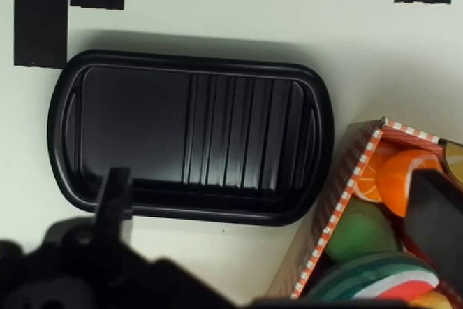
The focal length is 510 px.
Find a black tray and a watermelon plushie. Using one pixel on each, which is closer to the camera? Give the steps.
Black tray: pixel (138, 128), depth ≈ 49.4 cm
Watermelon plushie: pixel (372, 279), depth ≈ 40.3 cm
Comparison: 40.3 < 49.4
Closer: watermelon plushie
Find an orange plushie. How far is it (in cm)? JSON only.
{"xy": [393, 184], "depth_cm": 40.3}
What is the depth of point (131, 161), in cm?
50.2
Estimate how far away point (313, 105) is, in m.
0.455
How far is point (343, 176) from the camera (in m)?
0.415
